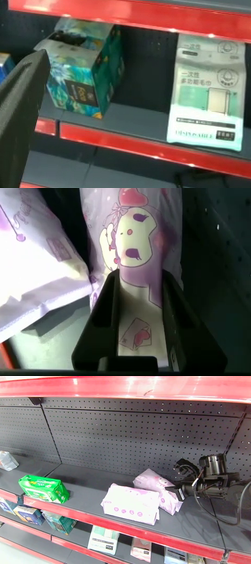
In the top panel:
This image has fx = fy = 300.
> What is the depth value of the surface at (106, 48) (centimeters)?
68.8 centimetres
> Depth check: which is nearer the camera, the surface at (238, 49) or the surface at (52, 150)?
The surface at (238, 49)
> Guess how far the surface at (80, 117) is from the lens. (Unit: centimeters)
75.5 centimetres
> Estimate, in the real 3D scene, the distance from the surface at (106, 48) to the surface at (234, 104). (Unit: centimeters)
32.4 centimetres
